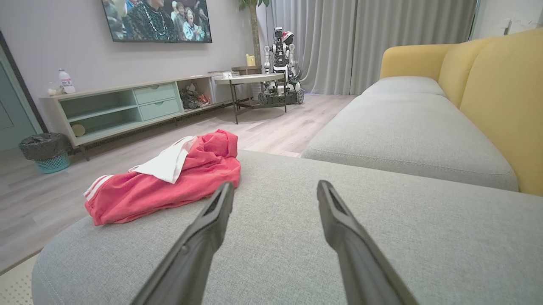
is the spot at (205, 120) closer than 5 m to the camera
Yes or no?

Yes.

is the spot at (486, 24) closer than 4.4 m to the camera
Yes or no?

Yes.

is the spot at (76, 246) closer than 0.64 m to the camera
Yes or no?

Yes.

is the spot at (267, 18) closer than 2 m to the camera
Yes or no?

No.

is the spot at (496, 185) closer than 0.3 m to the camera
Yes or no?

No.

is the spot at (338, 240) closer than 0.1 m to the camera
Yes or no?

Yes.

